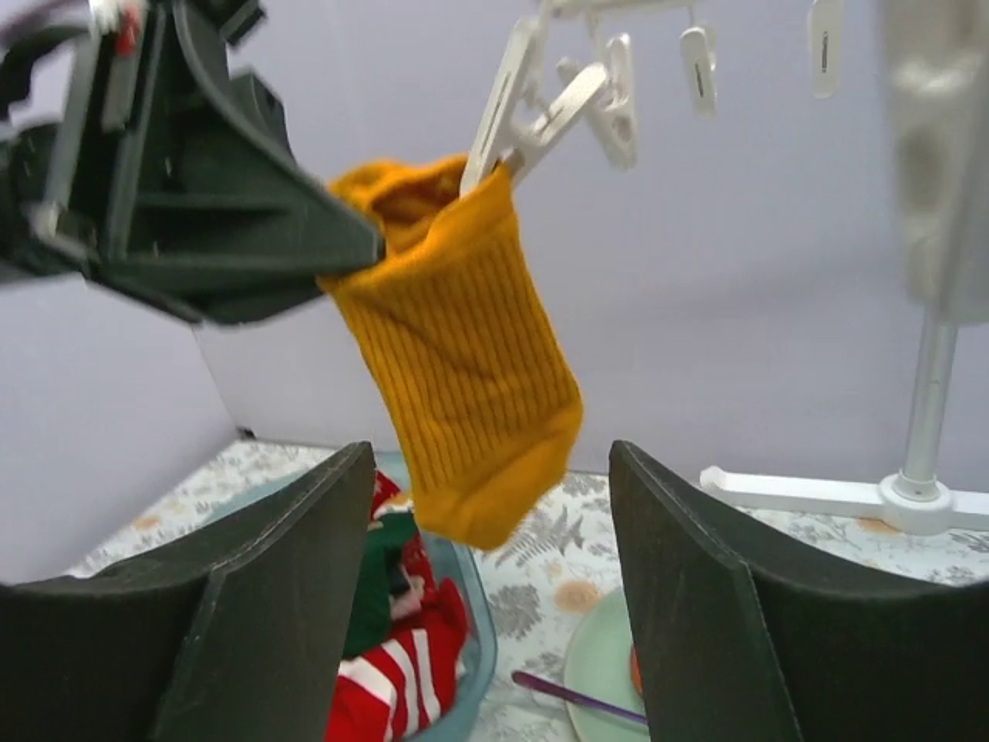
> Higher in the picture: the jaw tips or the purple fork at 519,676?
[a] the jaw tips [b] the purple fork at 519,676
[a]
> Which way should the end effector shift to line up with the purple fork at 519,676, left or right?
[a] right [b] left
[a]
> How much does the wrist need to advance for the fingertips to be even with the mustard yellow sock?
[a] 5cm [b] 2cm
[a]
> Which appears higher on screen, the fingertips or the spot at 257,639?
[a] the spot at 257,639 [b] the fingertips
[b]
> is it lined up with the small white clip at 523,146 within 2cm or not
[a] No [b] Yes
[a]
